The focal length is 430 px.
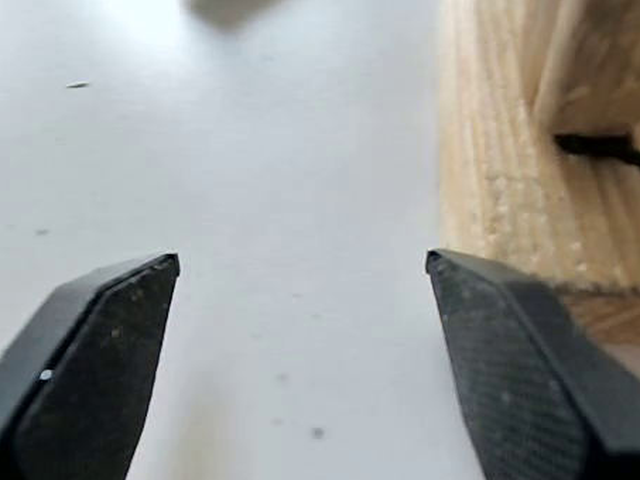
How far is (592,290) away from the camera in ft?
0.276

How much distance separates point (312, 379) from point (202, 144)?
90mm

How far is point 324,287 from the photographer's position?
11.6 centimetres

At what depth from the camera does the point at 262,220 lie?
13.0 centimetres

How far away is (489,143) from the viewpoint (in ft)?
0.349

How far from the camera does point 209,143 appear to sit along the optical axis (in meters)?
0.149

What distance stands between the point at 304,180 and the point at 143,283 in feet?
0.216

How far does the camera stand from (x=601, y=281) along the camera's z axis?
84mm

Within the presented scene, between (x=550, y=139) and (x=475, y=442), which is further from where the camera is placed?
(x=550, y=139)

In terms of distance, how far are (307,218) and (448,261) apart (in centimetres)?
5.4

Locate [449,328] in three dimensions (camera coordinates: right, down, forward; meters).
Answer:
(0.026, 0.017, 0.085)

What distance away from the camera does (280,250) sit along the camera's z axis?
12.3 centimetres

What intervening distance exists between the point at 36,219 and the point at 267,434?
101 mm

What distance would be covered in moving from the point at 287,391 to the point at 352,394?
16 millimetres

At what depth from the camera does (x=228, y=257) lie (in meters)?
0.123

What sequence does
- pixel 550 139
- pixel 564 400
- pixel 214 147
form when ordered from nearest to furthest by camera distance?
pixel 564 400 < pixel 550 139 < pixel 214 147

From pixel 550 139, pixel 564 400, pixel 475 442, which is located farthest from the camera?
pixel 550 139

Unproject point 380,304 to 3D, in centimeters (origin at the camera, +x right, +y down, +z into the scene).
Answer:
(1.6, 1.7, 11.2)

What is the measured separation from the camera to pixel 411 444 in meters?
0.095

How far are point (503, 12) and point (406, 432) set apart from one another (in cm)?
12.9

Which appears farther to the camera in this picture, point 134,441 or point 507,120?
point 507,120

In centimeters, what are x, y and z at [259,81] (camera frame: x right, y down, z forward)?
(-2.3, -6.1, 16.4)

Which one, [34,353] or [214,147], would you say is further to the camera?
[214,147]
